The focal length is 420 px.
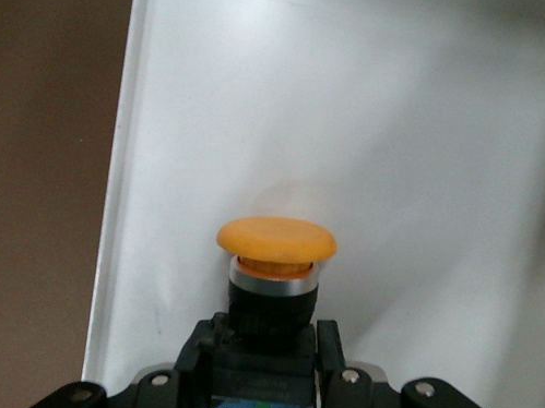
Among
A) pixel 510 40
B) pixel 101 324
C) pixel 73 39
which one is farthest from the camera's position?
pixel 73 39

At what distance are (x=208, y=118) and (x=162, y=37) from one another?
3.3 centimetres

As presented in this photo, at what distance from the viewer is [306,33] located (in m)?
0.15

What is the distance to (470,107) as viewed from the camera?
0.15m

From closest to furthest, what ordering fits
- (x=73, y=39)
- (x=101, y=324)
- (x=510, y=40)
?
(x=510, y=40), (x=101, y=324), (x=73, y=39)

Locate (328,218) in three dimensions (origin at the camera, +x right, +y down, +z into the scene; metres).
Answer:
(0.022, 0.006, 0.164)

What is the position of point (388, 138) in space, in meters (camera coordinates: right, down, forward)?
(0.044, -0.025, 0.158)

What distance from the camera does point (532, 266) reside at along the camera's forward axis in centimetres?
16.3

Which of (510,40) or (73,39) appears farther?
(73,39)

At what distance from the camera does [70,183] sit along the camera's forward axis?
386 millimetres

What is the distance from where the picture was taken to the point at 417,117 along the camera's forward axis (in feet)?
0.51

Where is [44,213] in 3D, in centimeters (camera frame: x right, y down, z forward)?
(-20.6, 0.8, 39.2)

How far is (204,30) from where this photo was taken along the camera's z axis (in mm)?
153

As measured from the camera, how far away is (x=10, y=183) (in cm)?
38.8

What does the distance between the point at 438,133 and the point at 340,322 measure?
8.4cm

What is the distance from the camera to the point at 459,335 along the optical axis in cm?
17.1

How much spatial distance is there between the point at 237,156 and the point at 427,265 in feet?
0.28

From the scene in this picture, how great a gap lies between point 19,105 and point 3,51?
0.05 m

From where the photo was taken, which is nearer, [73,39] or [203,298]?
[203,298]

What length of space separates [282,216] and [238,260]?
2.9cm

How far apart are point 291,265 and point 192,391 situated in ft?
0.15

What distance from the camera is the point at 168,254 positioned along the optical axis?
170 mm
